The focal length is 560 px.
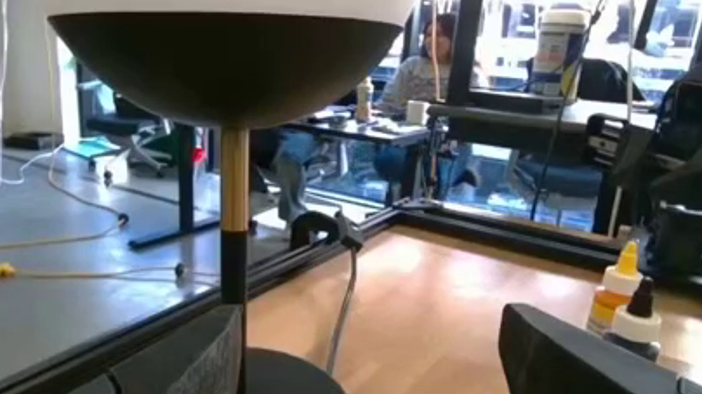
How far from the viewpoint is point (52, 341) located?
2.062 meters

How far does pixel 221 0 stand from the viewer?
0.209 metres

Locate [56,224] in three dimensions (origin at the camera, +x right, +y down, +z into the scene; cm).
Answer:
(-177.3, 16.6, 327.1)

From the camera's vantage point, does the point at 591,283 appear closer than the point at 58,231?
Yes

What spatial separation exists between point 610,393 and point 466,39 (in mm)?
1156

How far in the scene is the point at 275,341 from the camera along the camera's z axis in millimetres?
482

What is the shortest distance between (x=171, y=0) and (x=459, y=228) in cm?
65.5

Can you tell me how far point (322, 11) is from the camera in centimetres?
22.5

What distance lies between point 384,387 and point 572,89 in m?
1.108

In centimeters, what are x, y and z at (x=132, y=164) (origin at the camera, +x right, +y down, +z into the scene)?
(-177.9, -26.8, 450.4)

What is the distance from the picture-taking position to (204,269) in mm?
2864

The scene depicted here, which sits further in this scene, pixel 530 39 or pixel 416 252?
pixel 530 39

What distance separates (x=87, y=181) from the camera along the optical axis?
419.8cm

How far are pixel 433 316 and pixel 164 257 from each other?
265.0 centimetres

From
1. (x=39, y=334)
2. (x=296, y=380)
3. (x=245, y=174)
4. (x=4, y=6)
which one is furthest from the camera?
(x=4, y=6)

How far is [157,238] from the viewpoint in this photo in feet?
10.379

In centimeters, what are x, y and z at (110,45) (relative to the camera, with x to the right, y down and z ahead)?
(-9.8, -6.1, 22.5)

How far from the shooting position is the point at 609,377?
7.5 centimetres

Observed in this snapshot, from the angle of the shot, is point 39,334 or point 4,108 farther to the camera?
point 4,108

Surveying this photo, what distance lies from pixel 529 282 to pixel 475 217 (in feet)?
0.657

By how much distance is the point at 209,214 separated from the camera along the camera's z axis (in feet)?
11.803

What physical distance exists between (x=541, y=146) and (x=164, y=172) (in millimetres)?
3675

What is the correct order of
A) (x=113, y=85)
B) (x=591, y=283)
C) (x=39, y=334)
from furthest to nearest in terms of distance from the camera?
(x=39, y=334) > (x=591, y=283) > (x=113, y=85)
